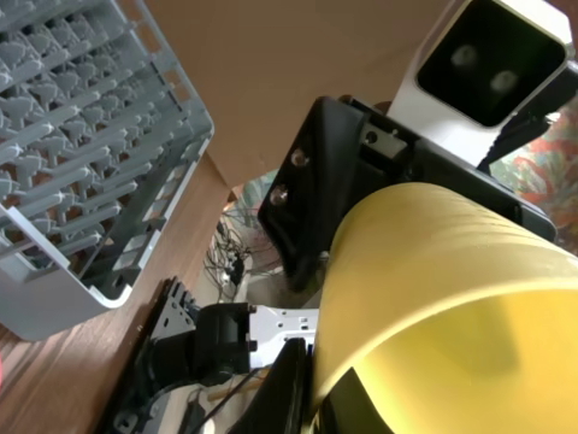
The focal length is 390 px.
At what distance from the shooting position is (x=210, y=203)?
2.815 ft

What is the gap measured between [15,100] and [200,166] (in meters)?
0.43

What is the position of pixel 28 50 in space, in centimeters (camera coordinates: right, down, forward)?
(-30.9, -19.8, 48.3)

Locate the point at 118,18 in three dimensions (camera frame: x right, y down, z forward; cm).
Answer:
(-27.0, -31.5, 63.8)

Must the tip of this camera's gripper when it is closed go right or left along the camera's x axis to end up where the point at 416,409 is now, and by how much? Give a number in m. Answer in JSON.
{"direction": "right", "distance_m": 0.031}

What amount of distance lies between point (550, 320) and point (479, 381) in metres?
0.03

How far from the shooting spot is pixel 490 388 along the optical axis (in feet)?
0.35

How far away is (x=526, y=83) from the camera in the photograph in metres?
0.14

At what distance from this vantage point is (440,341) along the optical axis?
11.5 cm

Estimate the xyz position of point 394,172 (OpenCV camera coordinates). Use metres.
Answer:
(0.047, -0.020, 0.172)

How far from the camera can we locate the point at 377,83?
33.32 inches

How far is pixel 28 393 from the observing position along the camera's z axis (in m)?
0.38

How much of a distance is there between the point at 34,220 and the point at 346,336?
0.47m

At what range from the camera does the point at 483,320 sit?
0.11 meters

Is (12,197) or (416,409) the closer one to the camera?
(416,409)

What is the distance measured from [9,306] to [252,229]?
246.5 cm

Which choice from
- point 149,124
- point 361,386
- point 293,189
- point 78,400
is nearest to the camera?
point 361,386

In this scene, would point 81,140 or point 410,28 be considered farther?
point 410,28

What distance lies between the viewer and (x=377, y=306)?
0.216 ft

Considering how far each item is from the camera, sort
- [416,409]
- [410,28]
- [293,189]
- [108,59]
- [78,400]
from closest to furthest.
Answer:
1. [416,409]
2. [293,189]
3. [78,400]
4. [108,59]
5. [410,28]

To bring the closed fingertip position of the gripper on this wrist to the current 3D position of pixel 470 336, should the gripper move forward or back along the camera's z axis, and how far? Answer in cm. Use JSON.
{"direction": "forward", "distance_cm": 1.8}

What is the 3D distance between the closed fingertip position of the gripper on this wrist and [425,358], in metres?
0.04

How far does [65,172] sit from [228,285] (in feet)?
6.64

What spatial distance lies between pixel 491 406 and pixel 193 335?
1.400 feet

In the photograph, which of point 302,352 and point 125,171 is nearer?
point 302,352

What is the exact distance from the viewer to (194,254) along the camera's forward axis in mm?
730

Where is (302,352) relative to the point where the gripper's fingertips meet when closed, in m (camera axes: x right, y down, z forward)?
(-0.003, -0.005, -0.012)
